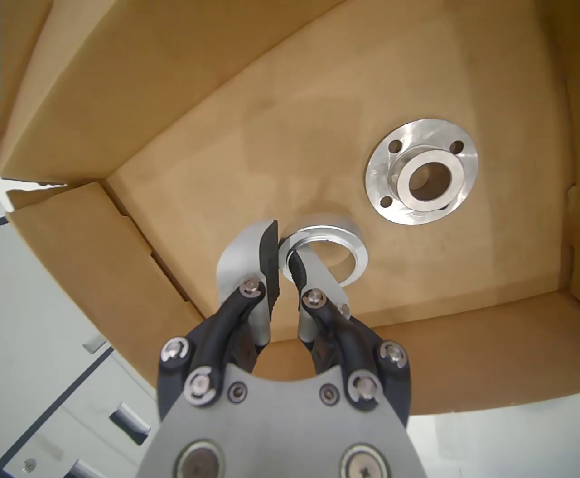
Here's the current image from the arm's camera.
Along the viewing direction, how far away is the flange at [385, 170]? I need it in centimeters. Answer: 11.6 cm
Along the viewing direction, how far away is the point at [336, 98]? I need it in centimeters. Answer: 11.4 cm
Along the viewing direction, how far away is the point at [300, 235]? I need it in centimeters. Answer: 12.3 cm
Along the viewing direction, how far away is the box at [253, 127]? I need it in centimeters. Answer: 13.1 cm
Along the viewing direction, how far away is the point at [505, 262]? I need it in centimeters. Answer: 12.5 cm
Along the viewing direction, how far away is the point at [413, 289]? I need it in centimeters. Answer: 14.9 cm
